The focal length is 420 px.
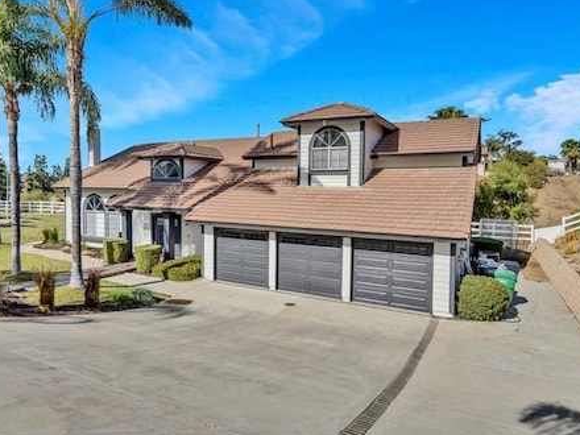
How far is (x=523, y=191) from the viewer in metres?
30.1

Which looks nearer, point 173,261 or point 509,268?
point 173,261

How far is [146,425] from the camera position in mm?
5253

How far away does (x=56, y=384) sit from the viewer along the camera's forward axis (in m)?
5.85

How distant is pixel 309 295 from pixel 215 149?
11448mm

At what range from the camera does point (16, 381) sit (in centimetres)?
563

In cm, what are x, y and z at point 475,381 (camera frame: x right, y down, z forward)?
(343, 307, 856)

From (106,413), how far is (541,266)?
21.1 meters

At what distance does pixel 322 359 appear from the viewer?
29.9ft

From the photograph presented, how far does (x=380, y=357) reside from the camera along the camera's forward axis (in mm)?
9457

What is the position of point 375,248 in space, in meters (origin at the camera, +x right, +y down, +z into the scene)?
(2.59, 0.95, 13.57)

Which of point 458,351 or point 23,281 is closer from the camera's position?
point 458,351

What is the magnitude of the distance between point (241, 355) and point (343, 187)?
8.54 m

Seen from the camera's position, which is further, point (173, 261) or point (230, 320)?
point (173, 261)

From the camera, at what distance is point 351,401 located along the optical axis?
727 centimetres

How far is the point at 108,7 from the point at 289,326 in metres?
11.6

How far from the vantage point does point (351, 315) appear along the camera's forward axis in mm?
12572

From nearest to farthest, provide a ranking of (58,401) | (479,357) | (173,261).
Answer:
(58,401)
(479,357)
(173,261)

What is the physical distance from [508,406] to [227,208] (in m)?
11.0

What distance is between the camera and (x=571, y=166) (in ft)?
219

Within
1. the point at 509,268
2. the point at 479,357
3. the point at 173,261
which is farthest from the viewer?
the point at 509,268

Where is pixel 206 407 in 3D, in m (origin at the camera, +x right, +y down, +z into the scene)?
(-1.25, 2.79, 6.20)

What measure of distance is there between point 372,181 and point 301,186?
2651 mm
